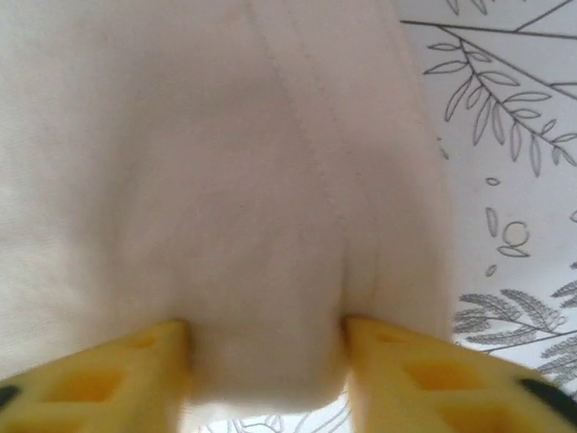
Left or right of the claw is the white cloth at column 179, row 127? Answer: Left.
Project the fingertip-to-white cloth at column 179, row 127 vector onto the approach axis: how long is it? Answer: Approximately 1.5 centimetres.
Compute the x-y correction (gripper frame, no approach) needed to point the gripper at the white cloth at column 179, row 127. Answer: 1.8 centimetres left / 4.5 centimetres up.
